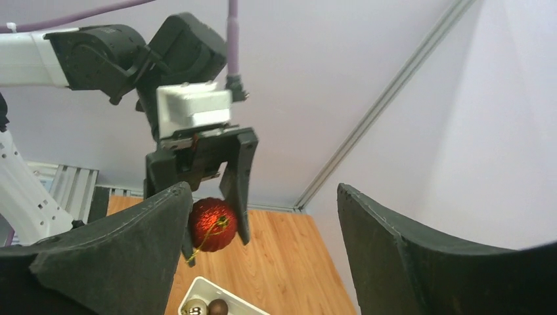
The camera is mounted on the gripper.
Compared with the jaws, is the red glitter bauble on the left or the right? Reply in plain English. left
Can you tell how far the red glitter bauble is from the camera (inches)? Reply in plain English. 10.9 in, roughly.
